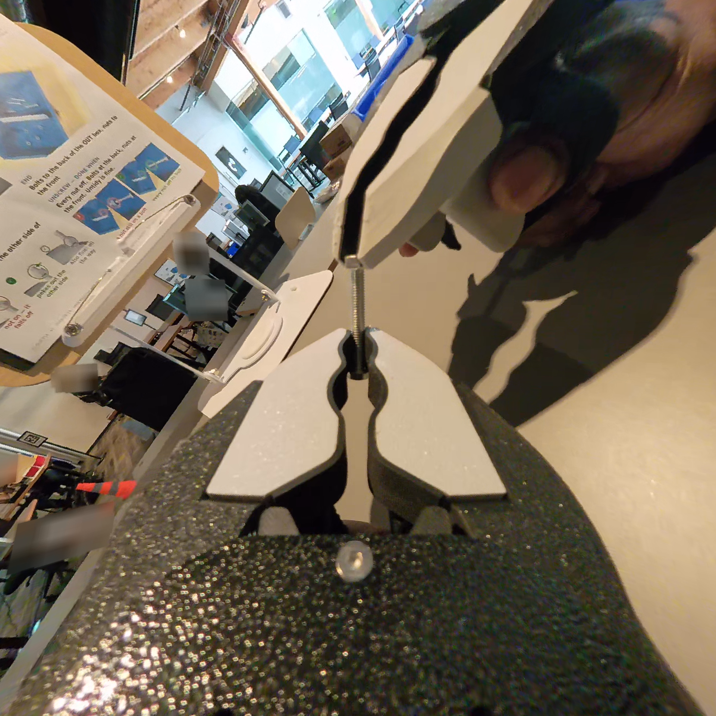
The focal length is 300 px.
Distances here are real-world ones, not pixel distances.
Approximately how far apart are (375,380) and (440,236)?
9.8 centimetres

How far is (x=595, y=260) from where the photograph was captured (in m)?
0.160

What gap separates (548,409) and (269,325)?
33.5 centimetres

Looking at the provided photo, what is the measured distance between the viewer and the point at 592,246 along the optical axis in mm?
166

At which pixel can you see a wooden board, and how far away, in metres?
(195, 158), 0.384 metres

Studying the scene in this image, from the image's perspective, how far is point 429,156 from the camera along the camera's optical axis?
87 mm

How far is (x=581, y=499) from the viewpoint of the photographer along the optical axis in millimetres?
111

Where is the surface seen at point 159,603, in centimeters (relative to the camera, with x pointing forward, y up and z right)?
(4.5, -3.7, -3.0)

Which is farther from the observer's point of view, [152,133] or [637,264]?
[152,133]

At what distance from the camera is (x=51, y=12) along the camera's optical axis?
7.641 ft

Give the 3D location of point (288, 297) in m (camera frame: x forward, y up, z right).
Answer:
(0.427, 0.086, -0.098)

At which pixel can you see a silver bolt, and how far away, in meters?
(355, 306), 0.116 meters

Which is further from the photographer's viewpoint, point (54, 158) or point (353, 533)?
point (54, 158)

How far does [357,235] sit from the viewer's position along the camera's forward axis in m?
0.110

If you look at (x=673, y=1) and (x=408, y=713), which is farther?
(x=673, y=1)

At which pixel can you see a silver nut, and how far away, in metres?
(353,263), 0.107 metres

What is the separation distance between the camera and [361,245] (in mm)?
100

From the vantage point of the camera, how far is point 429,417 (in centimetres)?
8.4

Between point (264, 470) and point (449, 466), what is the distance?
4.3cm

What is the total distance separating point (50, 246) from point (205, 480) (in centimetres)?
39.1
